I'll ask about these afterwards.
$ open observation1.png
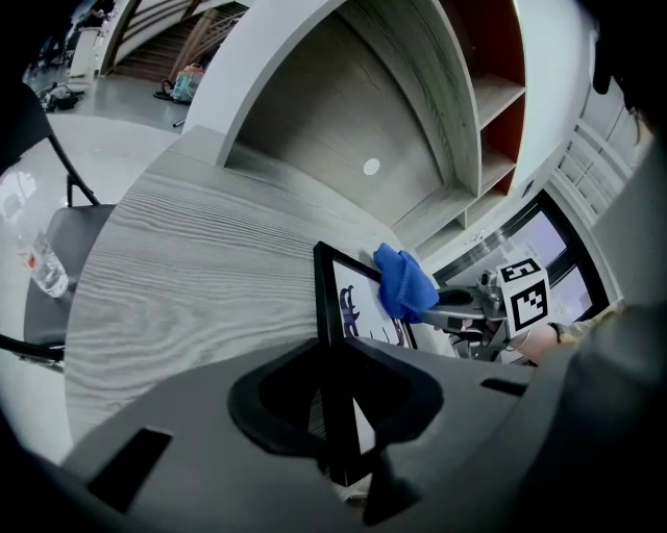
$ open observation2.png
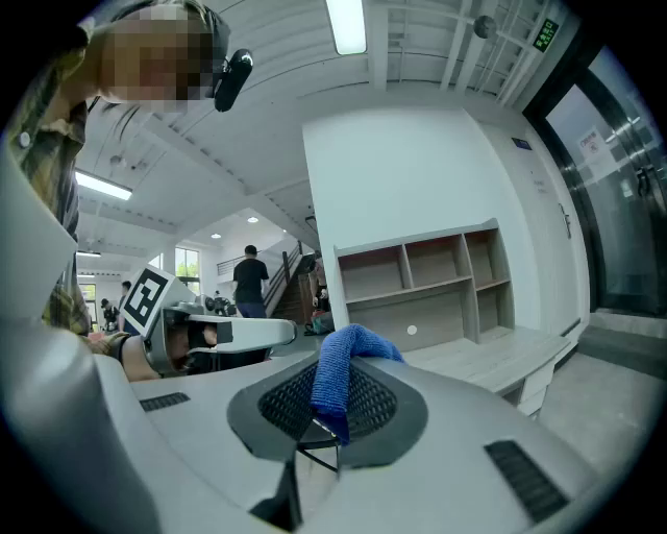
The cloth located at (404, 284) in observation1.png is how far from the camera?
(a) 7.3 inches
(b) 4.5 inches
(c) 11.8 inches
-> (a) 7.3 inches
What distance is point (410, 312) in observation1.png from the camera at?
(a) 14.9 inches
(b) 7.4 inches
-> (b) 7.4 inches
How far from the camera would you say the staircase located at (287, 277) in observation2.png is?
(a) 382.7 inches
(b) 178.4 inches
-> (b) 178.4 inches
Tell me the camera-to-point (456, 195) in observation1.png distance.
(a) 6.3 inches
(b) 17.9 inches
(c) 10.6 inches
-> (b) 17.9 inches
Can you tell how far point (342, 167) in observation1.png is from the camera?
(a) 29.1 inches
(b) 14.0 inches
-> (b) 14.0 inches
